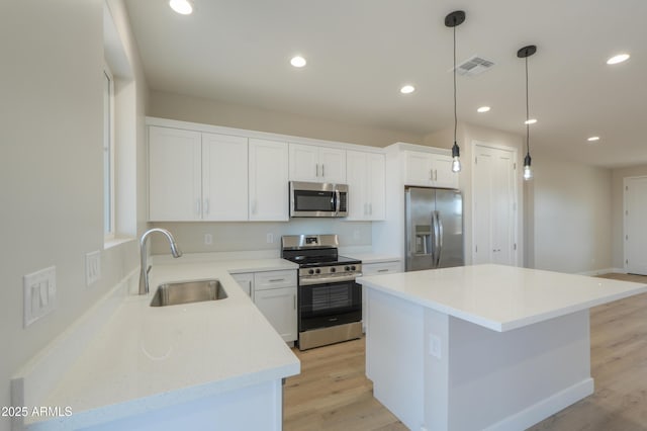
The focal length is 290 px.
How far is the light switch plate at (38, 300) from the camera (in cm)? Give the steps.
Edge pixels: (54, 266), (25, 326)
True span ≈ 17.0 cm
Apparent span = √((54 − 25)² + (326 − 266)²) = 67 px
Depth = focal length × true span / apparent span = 290 × 17.0 / 67 = 73.6 cm
